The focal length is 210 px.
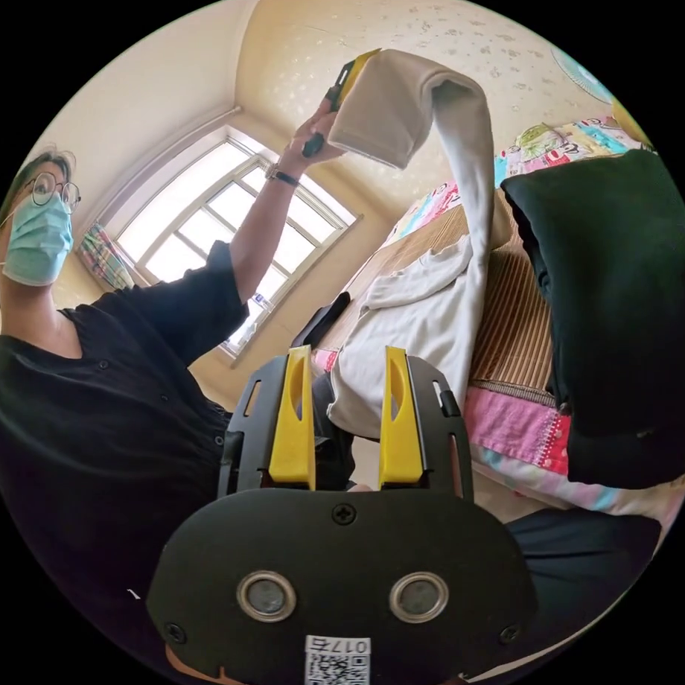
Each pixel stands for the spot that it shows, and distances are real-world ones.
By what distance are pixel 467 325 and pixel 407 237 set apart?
1111mm

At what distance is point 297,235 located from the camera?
87.96 inches

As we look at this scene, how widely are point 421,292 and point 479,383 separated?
357 millimetres

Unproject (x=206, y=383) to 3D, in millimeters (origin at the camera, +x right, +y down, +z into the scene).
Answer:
(-1325, 388, 1745)

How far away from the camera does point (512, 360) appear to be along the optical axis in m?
0.24

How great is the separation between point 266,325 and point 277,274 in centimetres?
60.7

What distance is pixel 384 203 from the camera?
2142 millimetres

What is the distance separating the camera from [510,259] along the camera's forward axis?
36.1 cm

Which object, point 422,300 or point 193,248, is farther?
point 193,248

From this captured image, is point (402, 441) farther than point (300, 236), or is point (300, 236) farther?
point (300, 236)

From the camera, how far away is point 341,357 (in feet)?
2.36

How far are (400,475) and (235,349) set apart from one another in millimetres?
2137

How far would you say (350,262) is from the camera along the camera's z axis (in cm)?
216.4

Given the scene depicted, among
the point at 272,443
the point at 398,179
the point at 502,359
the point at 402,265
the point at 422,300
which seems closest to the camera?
the point at 272,443

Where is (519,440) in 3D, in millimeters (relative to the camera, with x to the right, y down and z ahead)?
(228, 122, 189)

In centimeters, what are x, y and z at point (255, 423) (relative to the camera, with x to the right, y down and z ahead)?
(-3.4, 3.1, 7.2)

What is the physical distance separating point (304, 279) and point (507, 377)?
2.04m

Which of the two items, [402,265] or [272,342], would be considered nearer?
[402,265]

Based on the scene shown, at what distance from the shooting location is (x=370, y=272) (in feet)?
4.41

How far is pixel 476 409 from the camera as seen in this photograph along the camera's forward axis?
0.26 m

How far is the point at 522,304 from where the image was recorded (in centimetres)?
28.3

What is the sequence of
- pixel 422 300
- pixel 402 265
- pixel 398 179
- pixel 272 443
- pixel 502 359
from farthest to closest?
1. pixel 398 179
2. pixel 402 265
3. pixel 422 300
4. pixel 502 359
5. pixel 272 443

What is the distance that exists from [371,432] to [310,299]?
1.67 m
